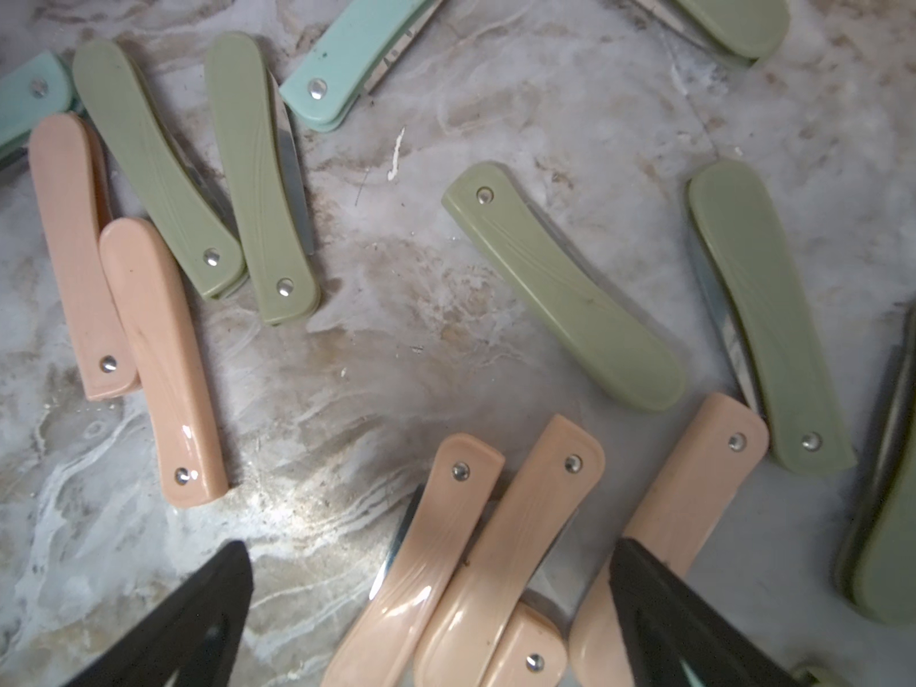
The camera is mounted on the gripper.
Input: What forward advance puts the fingertips level with the sage green knife at pixel x=619, y=351?
Output: Approximately 4.8 cm
Input: Determine if the sage green knife at pixel x=619, y=351 is positioned left of the end effector.
Output: Nope
Input: What is the vertical displacement of the sage green knife at pixel x=619, y=351 from the gripper axis in the gripper's own frame?
Output: Up 2.9 cm
